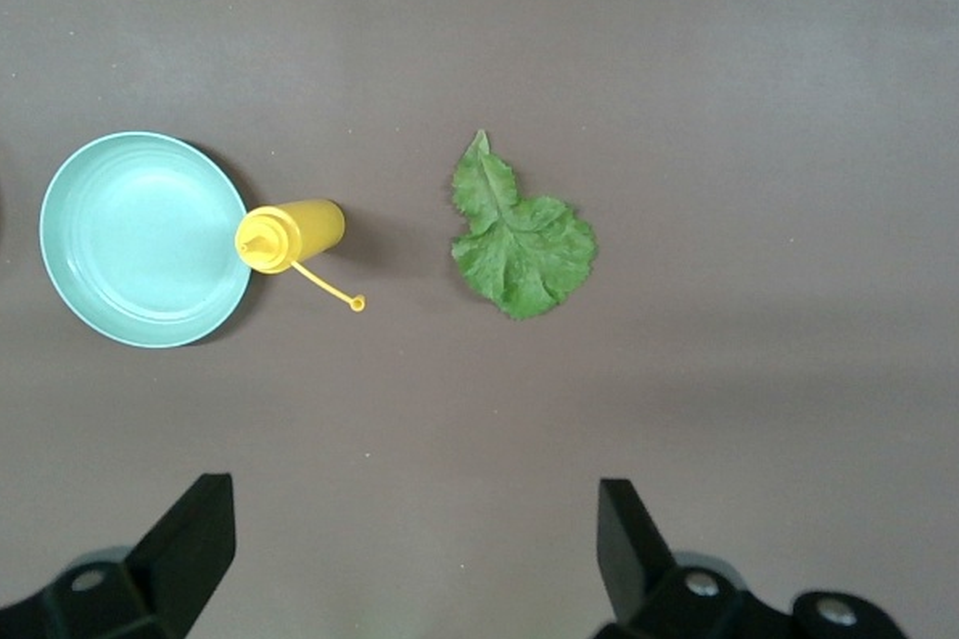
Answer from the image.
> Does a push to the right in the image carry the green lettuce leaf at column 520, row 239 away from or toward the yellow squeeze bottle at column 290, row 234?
away from
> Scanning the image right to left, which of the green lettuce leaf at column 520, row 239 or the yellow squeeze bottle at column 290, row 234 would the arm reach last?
the yellow squeeze bottle
